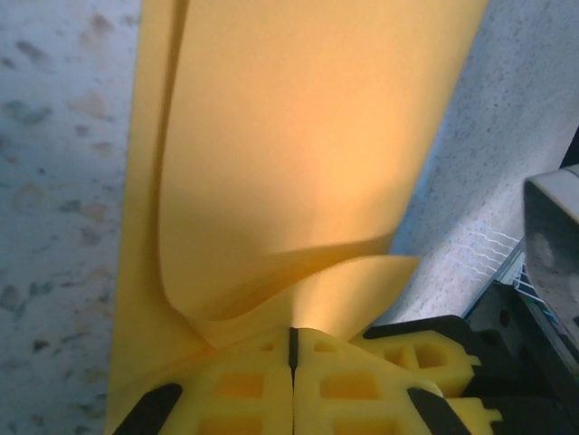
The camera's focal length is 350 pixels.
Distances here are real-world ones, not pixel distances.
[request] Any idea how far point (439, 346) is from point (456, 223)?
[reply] About 9.4 cm
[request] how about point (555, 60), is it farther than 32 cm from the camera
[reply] No
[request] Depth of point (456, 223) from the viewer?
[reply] About 19.6 cm
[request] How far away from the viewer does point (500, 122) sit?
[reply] About 18.2 cm
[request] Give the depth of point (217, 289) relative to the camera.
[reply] About 7.6 cm
